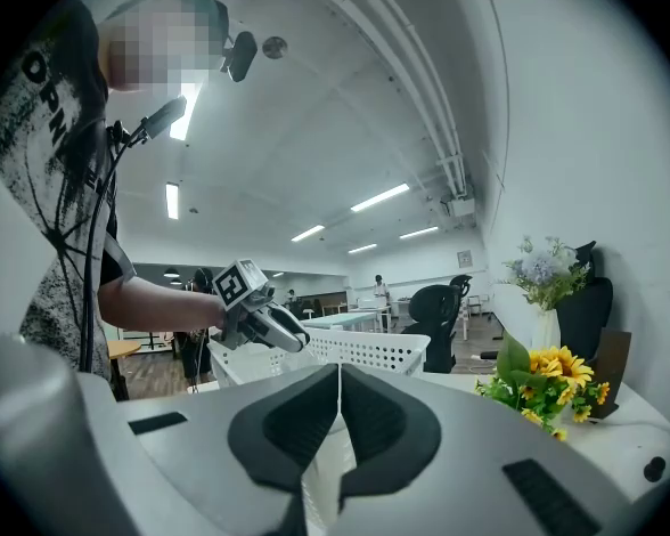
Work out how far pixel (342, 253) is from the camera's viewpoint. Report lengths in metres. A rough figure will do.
6.59
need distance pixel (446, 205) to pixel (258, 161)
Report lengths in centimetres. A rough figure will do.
416
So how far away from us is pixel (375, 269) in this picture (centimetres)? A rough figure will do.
603
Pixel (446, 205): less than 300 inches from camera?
Yes.
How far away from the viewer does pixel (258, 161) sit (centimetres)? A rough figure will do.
289
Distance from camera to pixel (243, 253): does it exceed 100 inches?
Yes.
